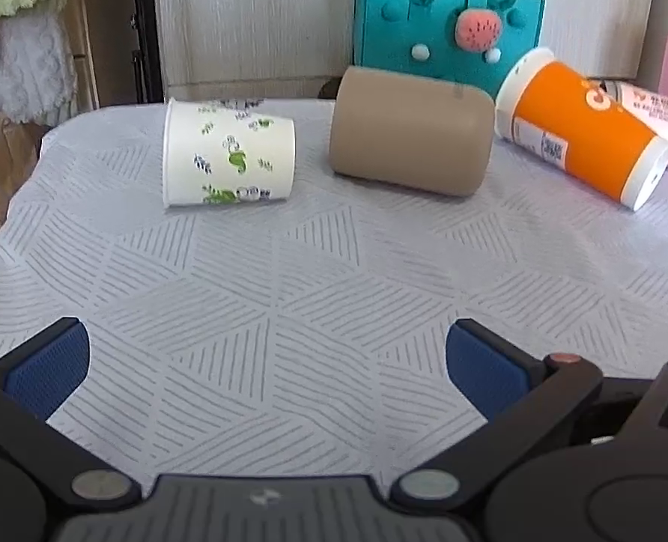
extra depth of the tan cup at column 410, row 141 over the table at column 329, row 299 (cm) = 4.8
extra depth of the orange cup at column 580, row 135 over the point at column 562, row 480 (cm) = 32.2
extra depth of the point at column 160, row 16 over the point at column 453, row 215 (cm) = 50.2
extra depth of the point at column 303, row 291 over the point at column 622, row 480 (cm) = 24.7
